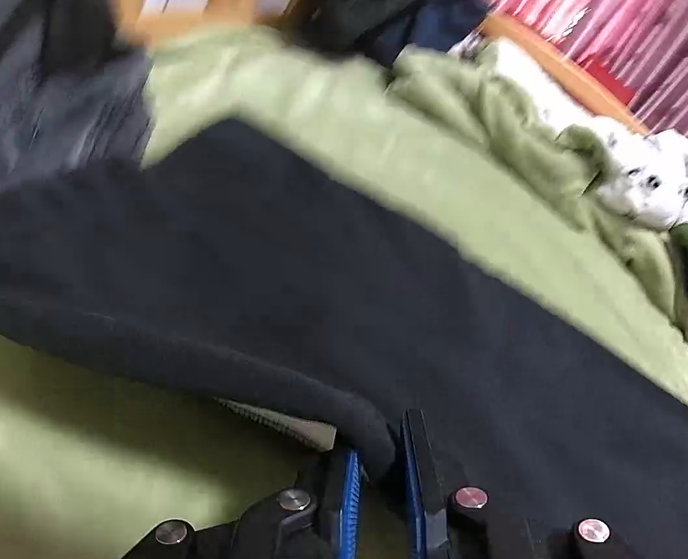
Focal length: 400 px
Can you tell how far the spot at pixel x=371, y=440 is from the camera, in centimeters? That's 9.8 centimeters.
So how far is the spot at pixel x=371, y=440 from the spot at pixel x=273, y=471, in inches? 2.8 inches
